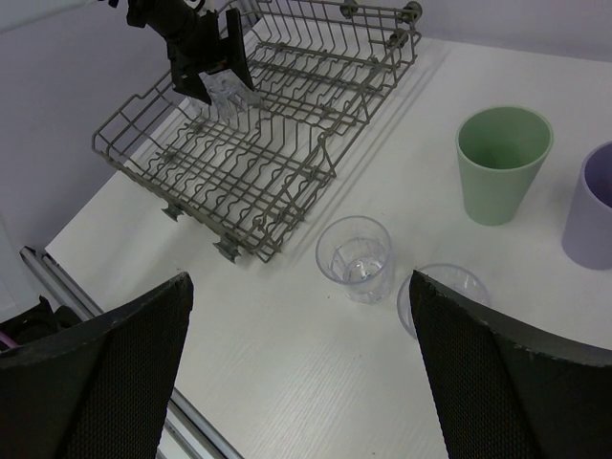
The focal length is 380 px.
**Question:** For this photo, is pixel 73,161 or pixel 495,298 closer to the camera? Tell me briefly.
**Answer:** Pixel 495,298 sits closer.

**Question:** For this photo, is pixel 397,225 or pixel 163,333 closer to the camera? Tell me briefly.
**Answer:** Pixel 163,333 sits closer.

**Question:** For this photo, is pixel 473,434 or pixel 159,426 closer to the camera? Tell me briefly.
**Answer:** Pixel 473,434 sits closer.

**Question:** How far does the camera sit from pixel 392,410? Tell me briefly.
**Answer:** That's 39.2 cm.

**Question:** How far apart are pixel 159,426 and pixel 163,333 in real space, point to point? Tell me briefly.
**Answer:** 2.8 cm

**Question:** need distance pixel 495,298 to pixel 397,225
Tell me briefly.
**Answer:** Around 14.9 cm.

